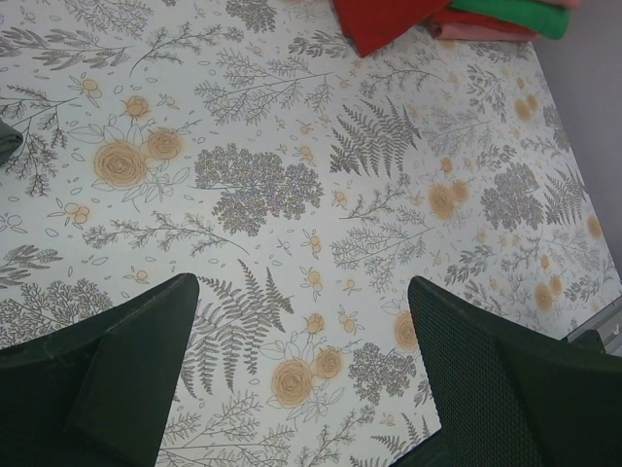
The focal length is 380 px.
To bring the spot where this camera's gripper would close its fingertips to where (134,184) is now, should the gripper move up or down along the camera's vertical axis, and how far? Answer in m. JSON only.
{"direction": "up", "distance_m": 0.061}

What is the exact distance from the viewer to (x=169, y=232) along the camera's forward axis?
0.32 m

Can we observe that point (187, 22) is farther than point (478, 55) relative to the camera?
No

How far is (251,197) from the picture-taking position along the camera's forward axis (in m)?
0.36

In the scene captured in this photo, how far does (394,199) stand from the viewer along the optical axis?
1.452 feet

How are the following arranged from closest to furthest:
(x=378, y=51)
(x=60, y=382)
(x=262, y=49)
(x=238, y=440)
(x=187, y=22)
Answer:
(x=60, y=382) < (x=238, y=440) < (x=187, y=22) < (x=262, y=49) < (x=378, y=51)

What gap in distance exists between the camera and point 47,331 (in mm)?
265

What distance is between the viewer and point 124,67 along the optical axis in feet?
1.08

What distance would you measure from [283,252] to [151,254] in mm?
118

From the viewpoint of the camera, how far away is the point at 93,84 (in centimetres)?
31.4

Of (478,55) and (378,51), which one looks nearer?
(378,51)

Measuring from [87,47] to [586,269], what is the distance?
2.405 ft

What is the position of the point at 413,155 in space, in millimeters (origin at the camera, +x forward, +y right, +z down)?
(474, 137, -102)

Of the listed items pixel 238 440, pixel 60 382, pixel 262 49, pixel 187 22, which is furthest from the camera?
pixel 262 49

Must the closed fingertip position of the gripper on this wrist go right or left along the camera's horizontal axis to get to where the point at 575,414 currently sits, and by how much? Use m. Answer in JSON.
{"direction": "right", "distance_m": 0.043}

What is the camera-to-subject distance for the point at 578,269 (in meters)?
0.60

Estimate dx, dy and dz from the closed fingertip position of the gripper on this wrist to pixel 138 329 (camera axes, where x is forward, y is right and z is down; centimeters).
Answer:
(-5.1, -4.1, 0.6)

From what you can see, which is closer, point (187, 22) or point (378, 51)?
point (187, 22)

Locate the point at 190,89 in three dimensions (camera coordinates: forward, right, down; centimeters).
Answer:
(35.4, -10.5, -13.7)

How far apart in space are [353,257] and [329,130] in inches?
5.57

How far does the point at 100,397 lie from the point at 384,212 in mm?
382

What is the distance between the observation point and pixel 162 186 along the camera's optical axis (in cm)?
32.3

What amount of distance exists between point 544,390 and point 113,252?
11.75 inches

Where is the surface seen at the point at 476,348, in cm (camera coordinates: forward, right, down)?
(9.0, 4.1, 2.6)

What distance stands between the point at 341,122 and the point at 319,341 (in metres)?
0.24

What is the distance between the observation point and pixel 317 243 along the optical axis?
0.38m

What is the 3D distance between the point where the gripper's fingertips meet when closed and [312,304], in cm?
22.1
